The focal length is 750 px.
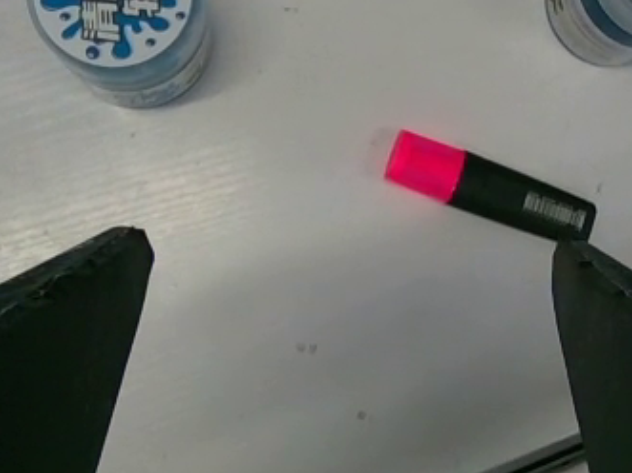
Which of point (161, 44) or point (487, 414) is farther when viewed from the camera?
point (487, 414)

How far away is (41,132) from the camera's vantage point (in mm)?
344

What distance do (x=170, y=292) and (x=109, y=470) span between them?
0.265 ft

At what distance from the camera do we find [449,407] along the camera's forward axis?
360mm

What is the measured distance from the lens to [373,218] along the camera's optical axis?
35.7cm

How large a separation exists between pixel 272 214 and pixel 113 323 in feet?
0.709

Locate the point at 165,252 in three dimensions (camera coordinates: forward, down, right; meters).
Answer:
(0.349, 0.007, -0.068)

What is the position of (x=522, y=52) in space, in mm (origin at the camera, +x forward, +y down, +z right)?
(365, -93, 104)

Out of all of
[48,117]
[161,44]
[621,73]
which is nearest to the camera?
[161,44]

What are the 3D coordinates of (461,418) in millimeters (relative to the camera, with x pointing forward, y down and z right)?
(360, 86, 69)

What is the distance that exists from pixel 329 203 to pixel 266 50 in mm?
78

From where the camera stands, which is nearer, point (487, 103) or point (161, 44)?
point (161, 44)

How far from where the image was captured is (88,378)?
12.8cm

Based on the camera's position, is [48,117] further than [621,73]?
No

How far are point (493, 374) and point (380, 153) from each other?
11.9cm

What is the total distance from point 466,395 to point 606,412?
25.4cm

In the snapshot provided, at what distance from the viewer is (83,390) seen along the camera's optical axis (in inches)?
4.98

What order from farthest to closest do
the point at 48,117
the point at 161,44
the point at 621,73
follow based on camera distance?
the point at 621,73 > the point at 48,117 > the point at 161,44

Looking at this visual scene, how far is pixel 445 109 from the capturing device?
1.184ft

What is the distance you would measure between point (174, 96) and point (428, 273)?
14.4 cm

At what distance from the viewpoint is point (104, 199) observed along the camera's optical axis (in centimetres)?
34.6

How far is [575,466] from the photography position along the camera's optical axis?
1.184 feet

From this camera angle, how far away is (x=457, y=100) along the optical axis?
36.1 centimetres
